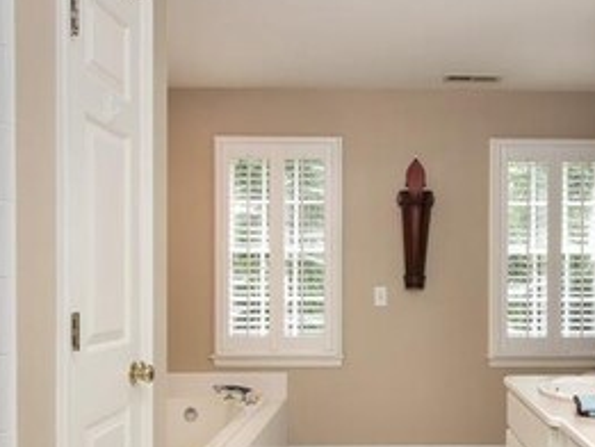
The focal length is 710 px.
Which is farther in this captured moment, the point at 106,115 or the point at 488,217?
the point at 488,217

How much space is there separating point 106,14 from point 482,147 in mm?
3162

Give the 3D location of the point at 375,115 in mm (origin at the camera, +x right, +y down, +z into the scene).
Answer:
(553, -727, 4985)

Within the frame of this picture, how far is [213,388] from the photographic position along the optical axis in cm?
483

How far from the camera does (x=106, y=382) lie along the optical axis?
209 cm

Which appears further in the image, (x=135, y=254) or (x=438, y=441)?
(x=438, y=441)

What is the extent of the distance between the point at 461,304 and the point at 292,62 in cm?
189

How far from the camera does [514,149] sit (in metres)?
4.80

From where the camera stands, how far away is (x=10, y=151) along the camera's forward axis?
171 centimetres

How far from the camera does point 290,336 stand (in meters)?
4.90

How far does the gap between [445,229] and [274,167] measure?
1232 millimetres

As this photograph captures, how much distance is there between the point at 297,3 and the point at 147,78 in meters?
1.26

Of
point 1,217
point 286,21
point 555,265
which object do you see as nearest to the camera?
point 1,217

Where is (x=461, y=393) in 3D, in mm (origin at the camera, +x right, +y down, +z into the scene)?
(1132, 1174, 4710)

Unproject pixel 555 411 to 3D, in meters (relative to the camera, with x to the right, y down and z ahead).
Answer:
(0.79, 0.58, 2.04)

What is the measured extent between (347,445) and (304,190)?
5.84ft

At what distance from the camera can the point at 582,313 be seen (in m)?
4.58

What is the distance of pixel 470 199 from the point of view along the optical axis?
4834 mm

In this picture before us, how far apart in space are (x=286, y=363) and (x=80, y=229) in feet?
10.0

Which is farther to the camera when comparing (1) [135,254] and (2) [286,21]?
(2) [286,21]

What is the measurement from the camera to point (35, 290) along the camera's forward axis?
1758 mm

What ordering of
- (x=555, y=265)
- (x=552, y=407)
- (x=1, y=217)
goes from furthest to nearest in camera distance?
1. (x=555, y=265)
2. (x=552, y=407)
3. (x=1, y=217)

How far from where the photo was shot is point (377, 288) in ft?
16.0
